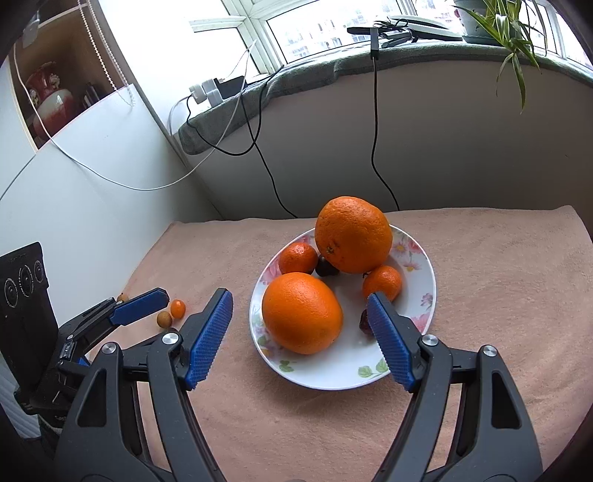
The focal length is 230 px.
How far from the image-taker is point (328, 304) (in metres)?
0.173

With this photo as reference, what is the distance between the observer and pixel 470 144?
27.8cm

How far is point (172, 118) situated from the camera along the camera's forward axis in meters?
0.496

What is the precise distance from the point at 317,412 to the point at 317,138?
1.305ft

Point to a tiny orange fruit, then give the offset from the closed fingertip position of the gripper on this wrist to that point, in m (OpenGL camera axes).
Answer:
[178, 308], offset (-0.178, -0.073, -0.164)

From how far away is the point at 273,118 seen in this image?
0.380 meters

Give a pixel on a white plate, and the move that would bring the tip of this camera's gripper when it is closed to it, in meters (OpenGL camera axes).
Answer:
(424,284), offset (0.106, -0.006, -0.041)

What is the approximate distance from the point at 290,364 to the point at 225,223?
31.5 cm

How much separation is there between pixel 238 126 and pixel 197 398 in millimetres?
461

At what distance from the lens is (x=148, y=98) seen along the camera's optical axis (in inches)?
16.78

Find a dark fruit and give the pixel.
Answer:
(326, 268)

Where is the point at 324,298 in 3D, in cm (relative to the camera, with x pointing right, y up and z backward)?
(2.0, -5.1, -17.4)

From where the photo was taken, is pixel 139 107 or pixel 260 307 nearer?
pixel 260 307

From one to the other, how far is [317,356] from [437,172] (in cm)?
35.5

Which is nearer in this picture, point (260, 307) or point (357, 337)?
point (357, 337)

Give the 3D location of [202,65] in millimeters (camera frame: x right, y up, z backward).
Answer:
(-320, 565, -560)

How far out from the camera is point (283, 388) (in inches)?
7.05

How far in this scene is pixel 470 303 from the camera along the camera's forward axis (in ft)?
0.530

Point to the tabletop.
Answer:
(500,297)

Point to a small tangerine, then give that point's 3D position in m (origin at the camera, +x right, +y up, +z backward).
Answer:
(297,258), at (0.000, -0.024, -0.222)

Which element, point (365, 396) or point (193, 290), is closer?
point (365, 396)

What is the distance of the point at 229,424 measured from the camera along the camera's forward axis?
0.528 feet
